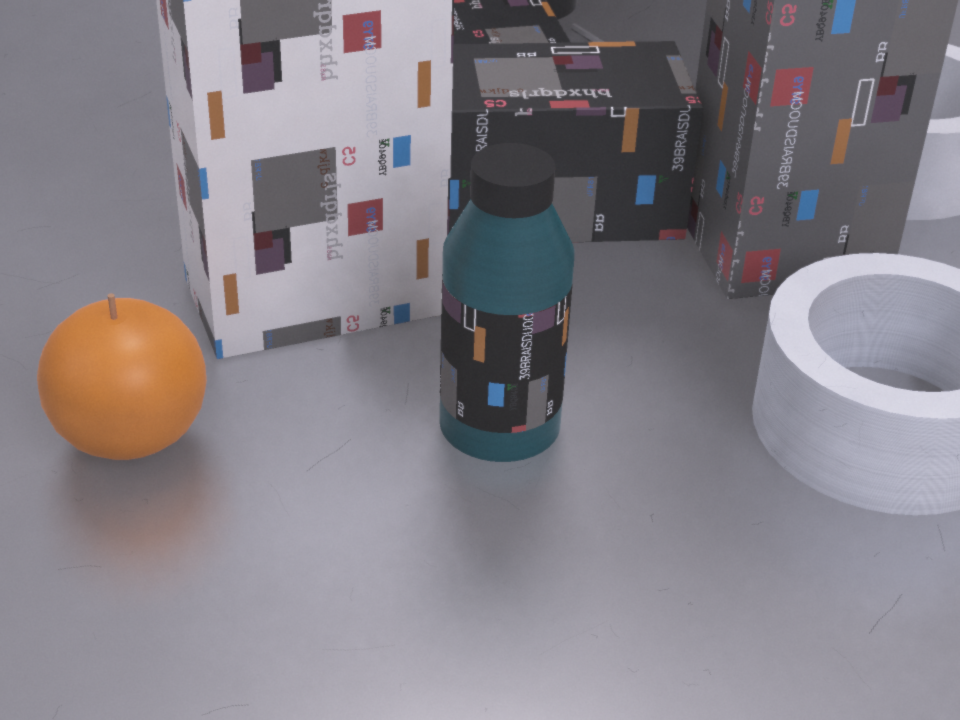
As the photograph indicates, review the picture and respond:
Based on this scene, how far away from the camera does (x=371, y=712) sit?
0.505 metres

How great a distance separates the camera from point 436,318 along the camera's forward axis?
67.6 cm

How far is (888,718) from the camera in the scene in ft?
1.671

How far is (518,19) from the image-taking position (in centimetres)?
84.7

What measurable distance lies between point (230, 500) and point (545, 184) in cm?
16.8

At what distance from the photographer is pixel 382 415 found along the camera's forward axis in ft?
2.044

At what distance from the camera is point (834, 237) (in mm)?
684

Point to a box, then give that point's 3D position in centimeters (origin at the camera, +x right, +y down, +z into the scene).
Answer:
(589, 127), at (4.9, -10.3, 68.8)

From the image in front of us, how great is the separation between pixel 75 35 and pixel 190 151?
1.036ft

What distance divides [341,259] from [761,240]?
18.4 cm

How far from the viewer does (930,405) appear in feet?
1.846

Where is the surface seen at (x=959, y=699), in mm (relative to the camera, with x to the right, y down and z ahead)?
(160, 113, 517)

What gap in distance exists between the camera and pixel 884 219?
68.3cm

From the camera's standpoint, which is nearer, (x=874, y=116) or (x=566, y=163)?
(x=874, y=116)

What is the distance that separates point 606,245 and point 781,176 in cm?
10.0

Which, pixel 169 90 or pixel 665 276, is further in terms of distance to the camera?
pixel 665 276

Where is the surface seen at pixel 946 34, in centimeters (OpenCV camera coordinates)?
(19.0, -13.3, 63.0)

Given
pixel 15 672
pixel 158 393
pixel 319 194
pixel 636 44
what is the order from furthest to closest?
pixel 636 44 > pixel 319 194 > pixel 158 393 > pixel 15 672
